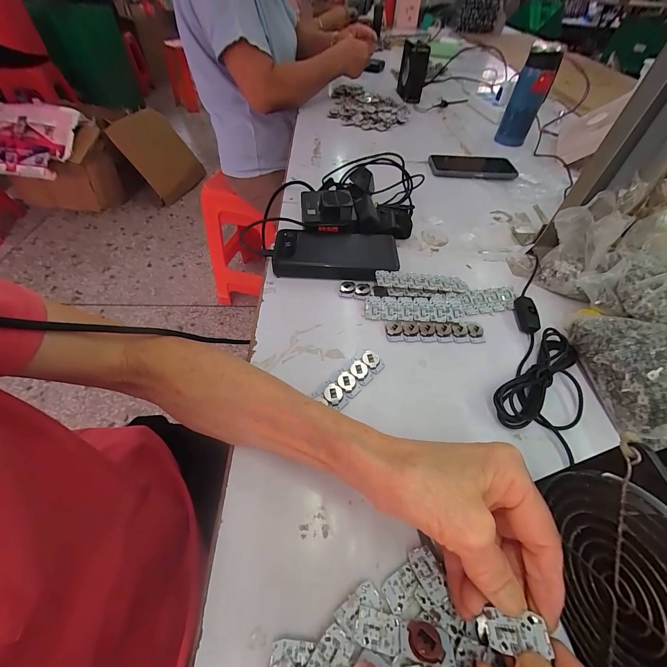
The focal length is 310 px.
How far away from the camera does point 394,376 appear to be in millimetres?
301

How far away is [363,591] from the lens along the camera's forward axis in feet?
0.639

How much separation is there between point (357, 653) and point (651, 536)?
0.542ft

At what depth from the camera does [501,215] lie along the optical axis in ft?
1.695

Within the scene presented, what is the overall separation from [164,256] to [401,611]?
1880 millimetres

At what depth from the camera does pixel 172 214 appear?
199.8cm

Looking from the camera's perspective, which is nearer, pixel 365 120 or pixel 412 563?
pixel 412 563

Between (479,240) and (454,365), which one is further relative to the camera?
(479,240)

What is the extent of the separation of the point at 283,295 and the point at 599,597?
0.341m

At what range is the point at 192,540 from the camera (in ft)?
1.112

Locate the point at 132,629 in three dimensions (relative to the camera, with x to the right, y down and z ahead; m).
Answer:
(-0.166, 0.245, 0.254)

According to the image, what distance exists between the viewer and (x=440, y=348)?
0.325 meters

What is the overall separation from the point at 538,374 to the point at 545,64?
26.63 inches

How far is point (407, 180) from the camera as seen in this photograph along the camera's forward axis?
18.89 inches

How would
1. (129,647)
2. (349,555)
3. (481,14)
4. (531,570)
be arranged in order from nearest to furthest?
(531,570) < (349,555) < (129,647) < (481,14)

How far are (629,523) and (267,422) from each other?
0.674 feet

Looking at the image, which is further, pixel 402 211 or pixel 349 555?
pixel 402 211

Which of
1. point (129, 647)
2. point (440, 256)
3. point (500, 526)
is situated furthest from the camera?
point (440, 256)

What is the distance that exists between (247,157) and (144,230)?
51.90 inches

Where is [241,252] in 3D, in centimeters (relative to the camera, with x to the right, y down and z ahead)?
(-49.1, -43.2, 163.4)

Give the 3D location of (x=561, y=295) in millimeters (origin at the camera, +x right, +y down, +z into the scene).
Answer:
(284, -47, 384)

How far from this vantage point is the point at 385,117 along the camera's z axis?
75.3 centimetres

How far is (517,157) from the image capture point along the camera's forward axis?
0.682 metres
